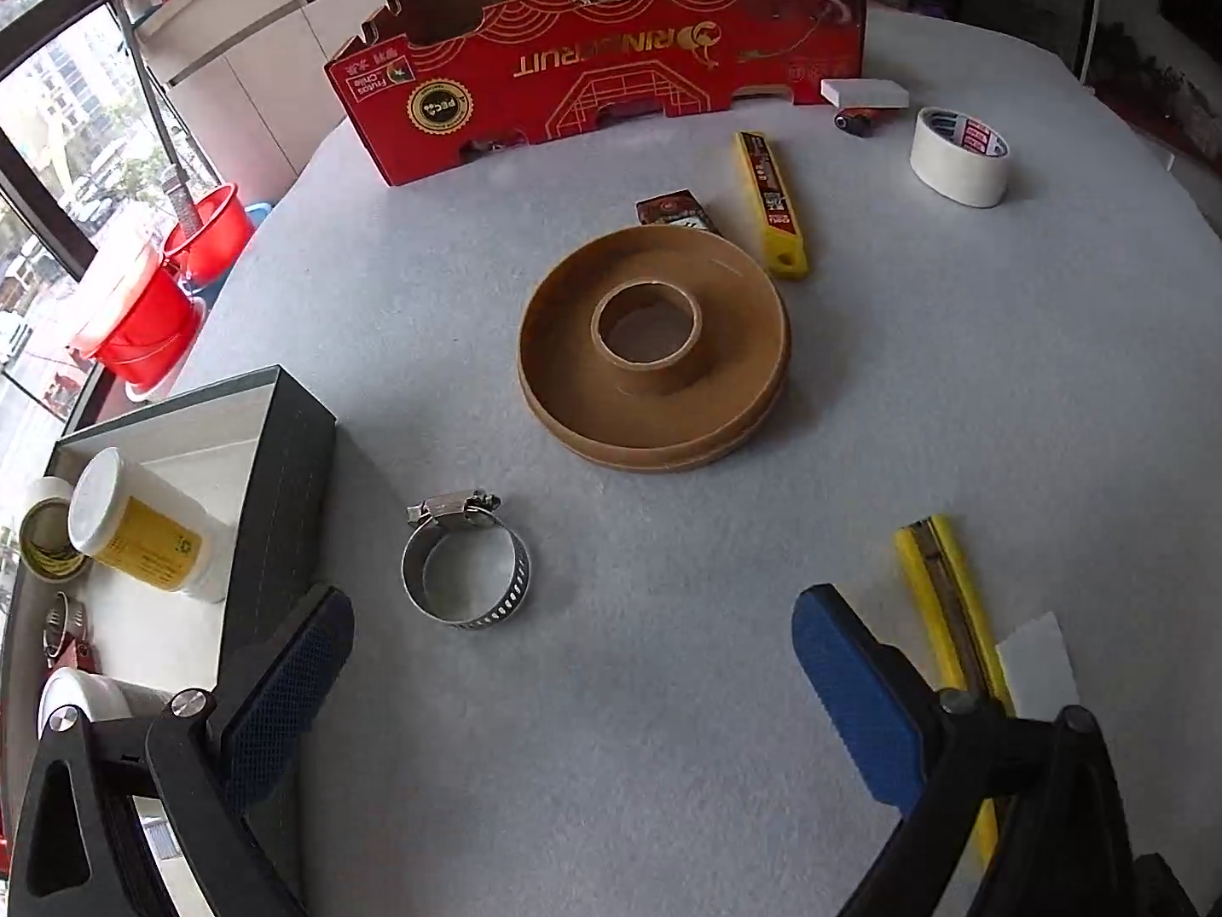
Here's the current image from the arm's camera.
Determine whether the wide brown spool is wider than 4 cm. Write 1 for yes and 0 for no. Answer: 1
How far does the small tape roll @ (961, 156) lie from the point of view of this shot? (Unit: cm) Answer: Approximately 16.0 cm
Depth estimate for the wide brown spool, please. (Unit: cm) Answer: Approximately 14.9 cm
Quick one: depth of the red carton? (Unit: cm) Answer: Approximately 21.0 cm
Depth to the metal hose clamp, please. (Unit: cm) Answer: Approximately 14.6 cm
